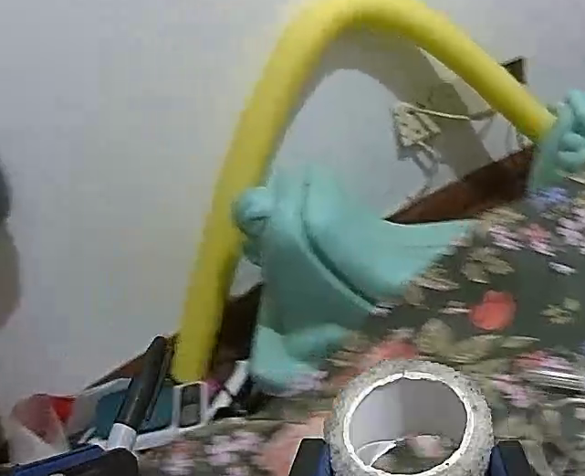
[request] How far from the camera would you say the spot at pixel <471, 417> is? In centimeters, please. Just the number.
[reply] 10.8
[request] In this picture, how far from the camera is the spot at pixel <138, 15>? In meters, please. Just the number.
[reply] 0.704
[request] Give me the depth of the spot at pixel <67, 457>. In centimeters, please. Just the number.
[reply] 20.9
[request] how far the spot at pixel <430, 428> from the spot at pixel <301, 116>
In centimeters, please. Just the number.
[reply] 79.6
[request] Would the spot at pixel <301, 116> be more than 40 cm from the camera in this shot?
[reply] yep
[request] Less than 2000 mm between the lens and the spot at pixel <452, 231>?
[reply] yep
